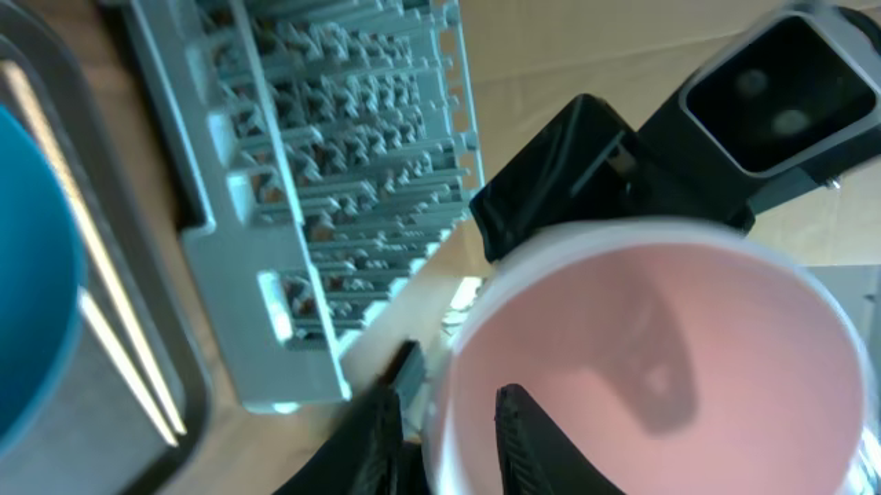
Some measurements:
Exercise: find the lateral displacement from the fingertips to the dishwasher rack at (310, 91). 0.13m left.
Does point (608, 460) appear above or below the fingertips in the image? In the image, point (608, 460) is below the fingertips.
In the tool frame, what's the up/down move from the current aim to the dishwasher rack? About 0.02m up.
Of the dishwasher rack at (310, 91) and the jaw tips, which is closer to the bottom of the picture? The jaw tips are nearer the bottom of the picture than the dishwasher rack at (310, 91).
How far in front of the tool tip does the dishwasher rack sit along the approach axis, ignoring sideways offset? Still 0.39m.
